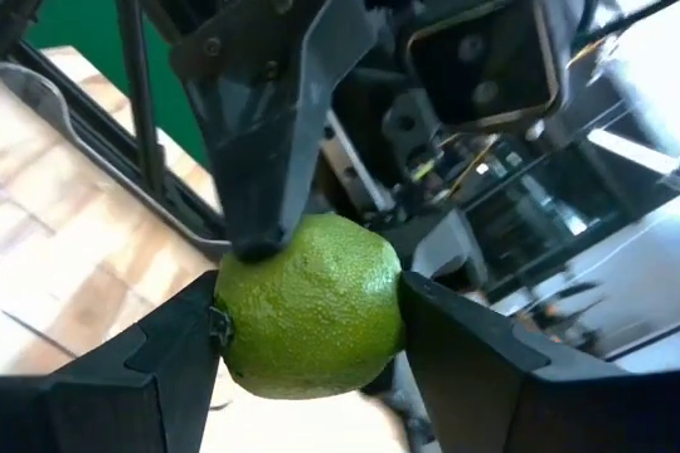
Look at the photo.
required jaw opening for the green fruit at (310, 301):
36 mm
